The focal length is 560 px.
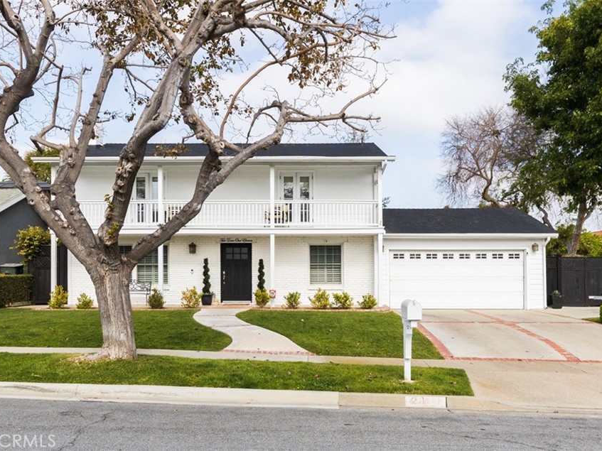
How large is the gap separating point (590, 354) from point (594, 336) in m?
2.20

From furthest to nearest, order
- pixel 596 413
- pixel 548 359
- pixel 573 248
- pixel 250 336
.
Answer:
pixel 573 248, pixel 250 336, pixel 548 359, pixel 596 413

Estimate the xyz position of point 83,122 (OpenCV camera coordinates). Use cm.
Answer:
(-382, -181, 1004)

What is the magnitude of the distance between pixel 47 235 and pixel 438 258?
14221mm

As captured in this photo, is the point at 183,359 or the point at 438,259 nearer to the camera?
the point at 183,359

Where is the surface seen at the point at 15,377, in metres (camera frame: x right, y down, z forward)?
(-4.38, 2.33, 8.79)

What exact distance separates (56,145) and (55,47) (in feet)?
7.34

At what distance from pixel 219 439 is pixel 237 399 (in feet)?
6.20

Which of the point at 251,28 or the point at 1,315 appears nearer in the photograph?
the point at 251,28

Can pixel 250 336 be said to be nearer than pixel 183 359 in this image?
No

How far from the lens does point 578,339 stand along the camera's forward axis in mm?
12776

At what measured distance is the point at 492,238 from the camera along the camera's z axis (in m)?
19.7

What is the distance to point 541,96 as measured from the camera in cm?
2344

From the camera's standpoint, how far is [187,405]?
7701 millimetres

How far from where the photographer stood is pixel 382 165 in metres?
19.0

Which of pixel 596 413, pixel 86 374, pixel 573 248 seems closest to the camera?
pixel 596 413

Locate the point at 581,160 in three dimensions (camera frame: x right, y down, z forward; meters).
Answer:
(11.26, -2.60, 22.27)

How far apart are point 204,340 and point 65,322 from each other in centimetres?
462

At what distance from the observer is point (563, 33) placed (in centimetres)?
2279

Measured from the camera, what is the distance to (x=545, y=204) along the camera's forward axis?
31.3 meters

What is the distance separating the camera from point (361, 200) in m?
19.4

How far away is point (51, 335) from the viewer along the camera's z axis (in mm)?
12717

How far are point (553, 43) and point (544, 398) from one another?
64.8 ft
